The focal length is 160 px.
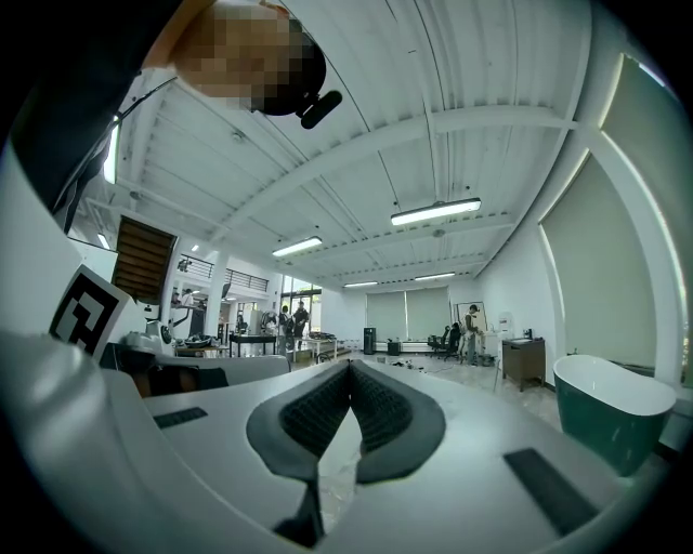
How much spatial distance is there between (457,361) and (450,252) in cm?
322.9

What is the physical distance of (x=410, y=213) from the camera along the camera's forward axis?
1.98 meters

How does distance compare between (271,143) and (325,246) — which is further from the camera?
(325,246)

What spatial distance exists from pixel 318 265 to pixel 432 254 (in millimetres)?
3256

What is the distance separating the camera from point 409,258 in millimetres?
4275

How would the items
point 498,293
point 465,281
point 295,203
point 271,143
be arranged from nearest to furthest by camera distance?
point 271,143
point 295,203
point 498,293
point 465,281

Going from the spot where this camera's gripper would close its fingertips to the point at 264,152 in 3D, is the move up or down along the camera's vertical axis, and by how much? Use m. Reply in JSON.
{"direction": "up", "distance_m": 1.485}

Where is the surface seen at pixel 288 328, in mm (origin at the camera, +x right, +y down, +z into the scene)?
(-1722, 1380, 4360)

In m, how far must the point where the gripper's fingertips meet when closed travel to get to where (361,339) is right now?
6.04

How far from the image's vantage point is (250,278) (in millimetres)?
5449

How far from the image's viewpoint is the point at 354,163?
64.52 inches

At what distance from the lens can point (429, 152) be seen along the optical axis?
139.4cm

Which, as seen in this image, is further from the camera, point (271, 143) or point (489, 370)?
point (489, 370)

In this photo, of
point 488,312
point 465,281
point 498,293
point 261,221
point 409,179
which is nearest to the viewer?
point 409,179

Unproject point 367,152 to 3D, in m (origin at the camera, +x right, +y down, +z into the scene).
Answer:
(0.172, -1.208, 1.299)

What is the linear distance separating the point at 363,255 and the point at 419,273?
73.06 inches

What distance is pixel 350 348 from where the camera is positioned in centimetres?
584.7

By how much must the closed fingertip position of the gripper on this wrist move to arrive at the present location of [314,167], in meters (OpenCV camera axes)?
(-0.371, -1.282, 1.439)

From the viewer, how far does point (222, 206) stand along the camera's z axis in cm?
217.6

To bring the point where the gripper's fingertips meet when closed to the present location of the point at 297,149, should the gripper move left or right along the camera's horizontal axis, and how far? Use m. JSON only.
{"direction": "left", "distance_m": 0.560}

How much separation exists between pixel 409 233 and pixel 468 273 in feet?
10.66

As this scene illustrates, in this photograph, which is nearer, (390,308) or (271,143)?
(271,143)

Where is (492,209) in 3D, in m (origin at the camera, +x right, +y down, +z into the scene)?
(2.419, -1.197, 2.104)

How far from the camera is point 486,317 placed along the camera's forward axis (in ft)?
13.13

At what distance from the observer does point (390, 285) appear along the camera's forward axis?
5623mm

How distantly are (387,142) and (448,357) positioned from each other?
596.5 cm

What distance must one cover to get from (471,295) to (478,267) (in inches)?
36.71
